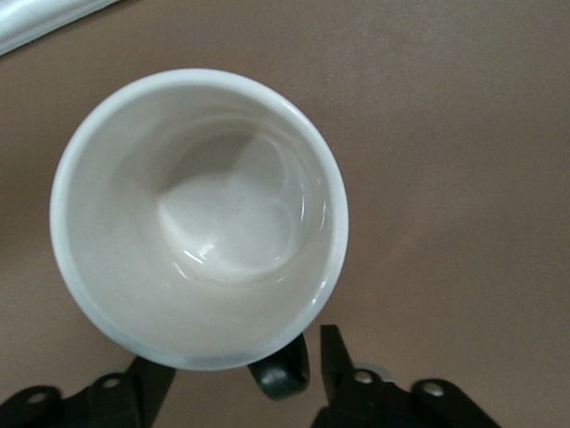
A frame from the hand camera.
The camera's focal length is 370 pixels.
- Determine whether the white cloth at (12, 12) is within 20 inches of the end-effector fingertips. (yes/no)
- yes
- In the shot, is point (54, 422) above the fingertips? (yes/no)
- no
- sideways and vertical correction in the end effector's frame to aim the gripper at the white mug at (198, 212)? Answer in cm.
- 2.6 centimeters to the left, then 5.4 centimeters up
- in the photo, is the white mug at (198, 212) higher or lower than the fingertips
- higher
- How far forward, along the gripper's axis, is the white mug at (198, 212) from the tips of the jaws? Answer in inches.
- 1.1 inches
